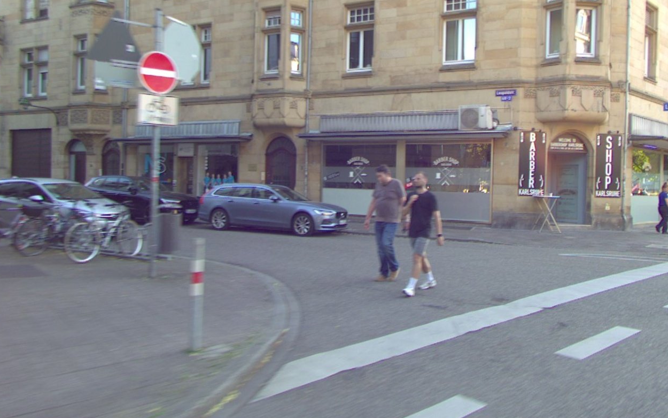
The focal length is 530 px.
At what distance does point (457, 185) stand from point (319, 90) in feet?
22.0

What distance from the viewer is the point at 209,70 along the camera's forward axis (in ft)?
71.6

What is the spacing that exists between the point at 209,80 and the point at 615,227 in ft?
52.5

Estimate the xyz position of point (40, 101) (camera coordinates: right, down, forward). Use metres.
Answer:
(-14.84, -5.20, 26.22)

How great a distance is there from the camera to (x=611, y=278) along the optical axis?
29.0 feet

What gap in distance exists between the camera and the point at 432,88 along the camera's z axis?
18.0 m

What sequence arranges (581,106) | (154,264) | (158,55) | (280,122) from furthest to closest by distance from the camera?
(280,122) → (581,106) → (154,264) → (158,55)

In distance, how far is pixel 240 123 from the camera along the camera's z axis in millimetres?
21190

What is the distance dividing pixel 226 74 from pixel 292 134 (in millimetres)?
3999

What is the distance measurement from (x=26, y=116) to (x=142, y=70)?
76.6ft

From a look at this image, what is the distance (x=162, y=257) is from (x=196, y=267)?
1367 millimetres

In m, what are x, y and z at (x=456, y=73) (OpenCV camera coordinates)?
(4.06, -4.34, 17.60)

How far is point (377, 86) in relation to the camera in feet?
61.6

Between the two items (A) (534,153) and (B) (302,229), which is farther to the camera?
(A) (534,153)

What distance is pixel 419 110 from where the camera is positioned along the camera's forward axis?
716 inches

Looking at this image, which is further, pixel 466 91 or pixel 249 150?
pixel 249 150

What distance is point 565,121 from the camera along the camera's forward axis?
16825 millimetres

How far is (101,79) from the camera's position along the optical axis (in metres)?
7.42

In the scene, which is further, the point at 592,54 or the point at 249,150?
the point at 249,150

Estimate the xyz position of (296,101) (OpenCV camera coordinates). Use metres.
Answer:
(-1.40, -3.87, 19.69)

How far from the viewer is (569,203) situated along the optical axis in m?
18.4

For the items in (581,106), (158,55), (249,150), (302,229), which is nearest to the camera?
(158,55)

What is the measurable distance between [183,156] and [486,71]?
1313 centimetres
